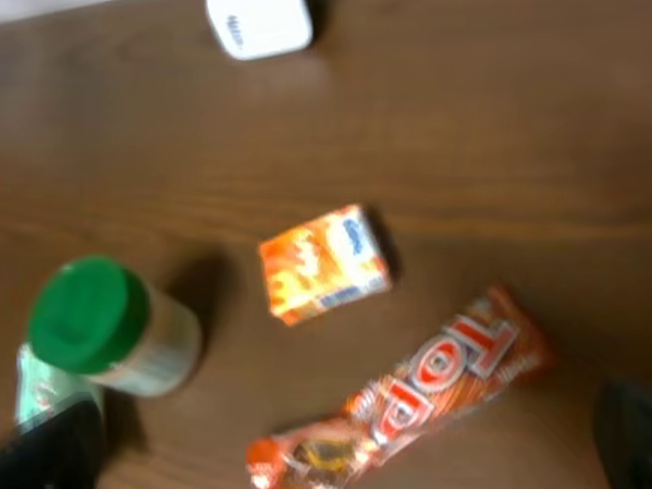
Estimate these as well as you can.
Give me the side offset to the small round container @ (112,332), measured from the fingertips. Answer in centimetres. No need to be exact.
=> left by 12 cm
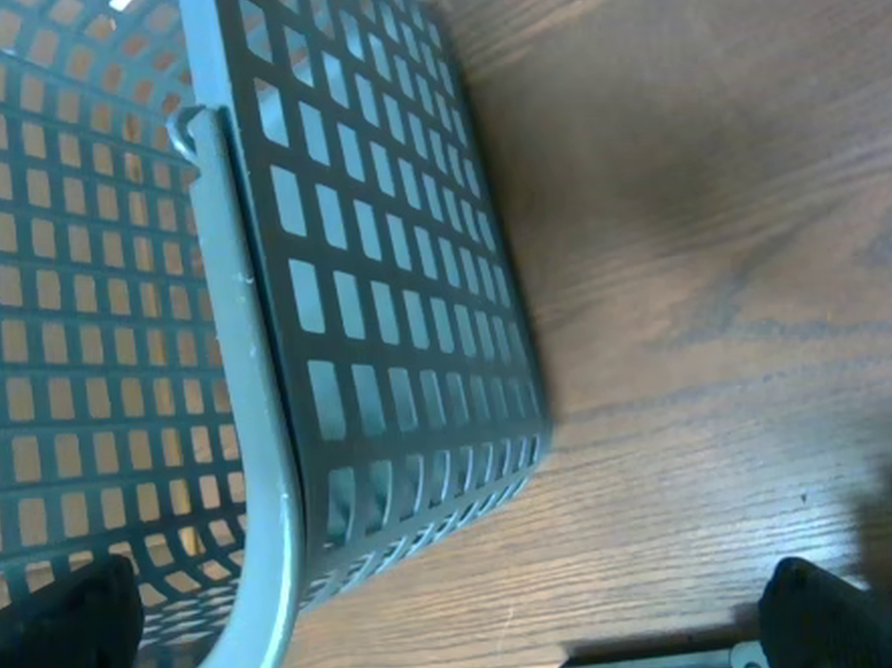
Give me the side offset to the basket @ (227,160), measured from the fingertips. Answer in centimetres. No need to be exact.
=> left by 6 cm
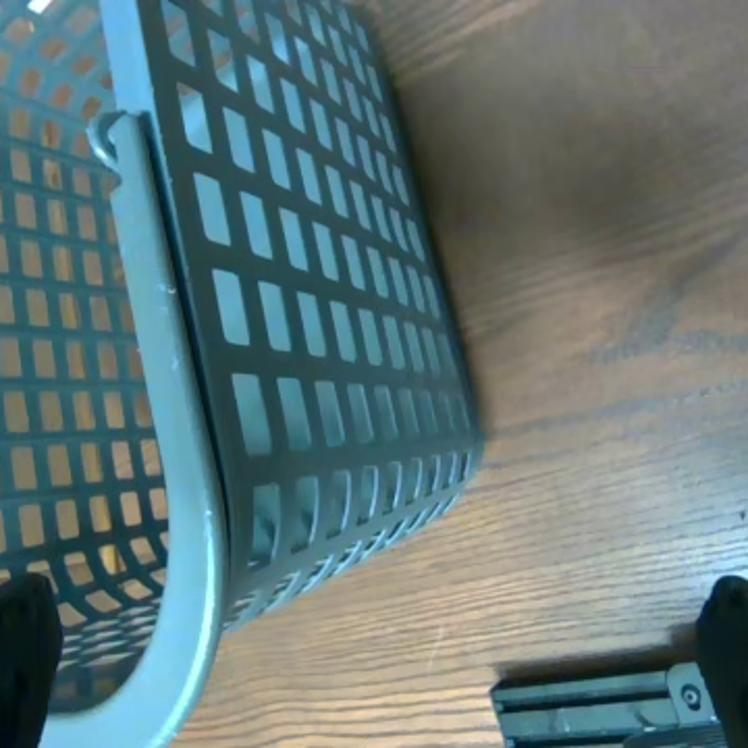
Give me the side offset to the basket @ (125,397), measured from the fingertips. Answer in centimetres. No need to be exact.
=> left by 18 cm
